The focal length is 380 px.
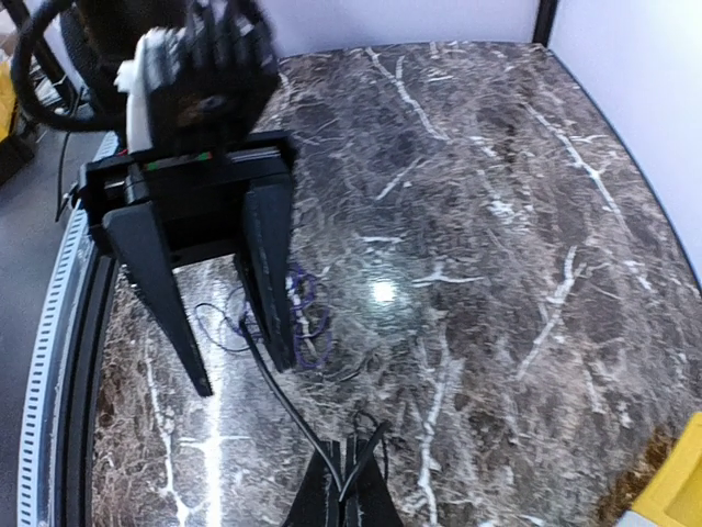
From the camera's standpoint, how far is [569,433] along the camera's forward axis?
27.1 centimetres

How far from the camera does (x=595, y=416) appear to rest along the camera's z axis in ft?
0.897

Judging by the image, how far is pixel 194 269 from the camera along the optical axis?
15.59 inches

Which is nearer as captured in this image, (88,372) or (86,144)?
(88,372)

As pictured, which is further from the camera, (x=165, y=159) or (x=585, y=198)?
(x=585, y=198)

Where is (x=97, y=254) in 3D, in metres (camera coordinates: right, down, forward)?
(-0.322, -0.014, 0.426)

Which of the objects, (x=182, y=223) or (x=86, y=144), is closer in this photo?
(x=182, y=223)

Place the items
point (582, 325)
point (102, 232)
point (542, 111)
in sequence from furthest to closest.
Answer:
point (542, 111)
point (582, 325)
point (102, 232)

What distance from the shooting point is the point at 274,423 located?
0.308 metres

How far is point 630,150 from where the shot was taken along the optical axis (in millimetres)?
452

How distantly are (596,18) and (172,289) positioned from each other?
711 mm

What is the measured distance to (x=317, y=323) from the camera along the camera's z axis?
0.351m

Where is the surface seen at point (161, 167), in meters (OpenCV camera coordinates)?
(-0.074, -0.040, 0.140)

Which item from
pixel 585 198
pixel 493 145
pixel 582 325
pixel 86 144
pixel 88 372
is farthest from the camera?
pixel 86 144

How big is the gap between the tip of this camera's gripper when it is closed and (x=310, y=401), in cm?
23.3

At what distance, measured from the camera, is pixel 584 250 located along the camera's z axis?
1.171 ft

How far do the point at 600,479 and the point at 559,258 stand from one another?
22.9cm

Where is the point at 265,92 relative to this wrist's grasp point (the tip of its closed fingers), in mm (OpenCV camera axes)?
(-22, -101, 5)

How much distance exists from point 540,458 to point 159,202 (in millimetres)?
337

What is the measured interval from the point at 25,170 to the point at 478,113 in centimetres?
83.5

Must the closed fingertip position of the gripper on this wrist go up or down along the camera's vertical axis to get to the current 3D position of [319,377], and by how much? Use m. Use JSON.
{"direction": "down", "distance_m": 0.048}

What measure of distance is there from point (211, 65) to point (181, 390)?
32.6 centimetres

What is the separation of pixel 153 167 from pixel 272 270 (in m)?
0.067

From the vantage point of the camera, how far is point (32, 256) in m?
0.438

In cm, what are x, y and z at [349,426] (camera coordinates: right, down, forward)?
(0.7, 13.8, 30.1)

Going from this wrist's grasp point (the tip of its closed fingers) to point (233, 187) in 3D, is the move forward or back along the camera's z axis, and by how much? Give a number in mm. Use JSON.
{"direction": "forward", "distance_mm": 58}

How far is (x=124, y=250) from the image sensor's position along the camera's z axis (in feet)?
0.413
